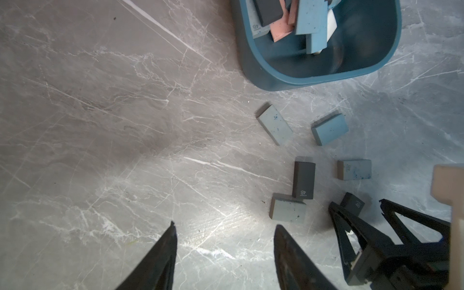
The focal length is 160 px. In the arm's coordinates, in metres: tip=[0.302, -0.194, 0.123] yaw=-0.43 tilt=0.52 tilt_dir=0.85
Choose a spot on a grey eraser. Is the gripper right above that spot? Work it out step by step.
Grey eraser: pixel (353, 169)
Where the gripper would land: (213, 188)
Error right in the picture ≈ 0.190 m
Error up in the picture ≈ 0.019 m
Picture right, in the arm's axes = (cos(yaw), sin(yaw)) = (cos(-0.43), sin(-0.43)) = (0.909, -0.417)
Picture up, in the arm's axes = (-sin(yaw), cos(yaw)) = (0.417, 0.909)
Move = error right · picture right + error up · picture up = 0.190 · (0.909, -0.417) + 0.019 · (0.417, 0.909) = (0.181, -0.062) m
Target = tip + move = (0.302, -0.194) + (0.181, -0.062) = (0.483, -0.256) m
Length of the move = √(0.181² + (-0.062)²) = 0.191 m
Lined up (within 0.02 m)? 0.191 ≥ 0.02, so no
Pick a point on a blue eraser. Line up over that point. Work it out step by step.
Blue eraser: pixel (332, 128)
Where the gripper would land: (213, 188)
Error right in the picture ≈ 0.158 m
Error up in the picture ≈ 0.071 m
Picture right, in the arm's axes = (cos(yaw), sin(yaw)) = (cos(-0.43), sin(-0.43)) = (0.909, -0.417)
Picture up, in the arm's axes = (-sin(yaw), cos(yaw)) = (0.417, 0.909)
Move = error right · picture right + error up · picture up = 0.158 · (0.909, -0.417) + 0.071 · (0.417, 0.909) = (0.173, -0.001) m
Target = tip + move = (0.302, -0.194) + (0.173, -0.001) = (0.475, -0.195) m
Length of the move = √(0.173² + (-0.001)²) = 0.173 m
Lined up before the move (within 0.02 m)? 0.173 ≥ 0.02, so no
